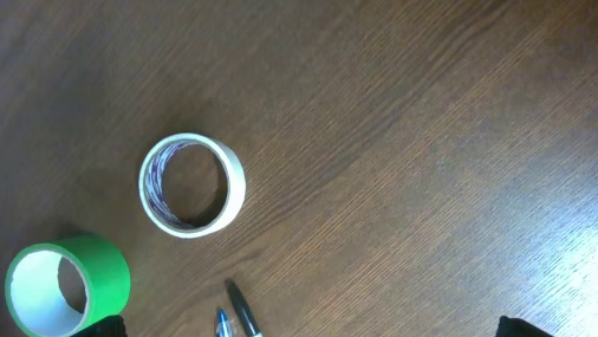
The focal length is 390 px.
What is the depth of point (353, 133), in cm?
32.8
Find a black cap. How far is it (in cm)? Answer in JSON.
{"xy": [241, 308], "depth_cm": 34.5}
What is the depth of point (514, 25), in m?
0.302
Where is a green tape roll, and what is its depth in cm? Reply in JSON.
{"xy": [50, 321], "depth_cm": 35.5}
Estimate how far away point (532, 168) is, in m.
0.305
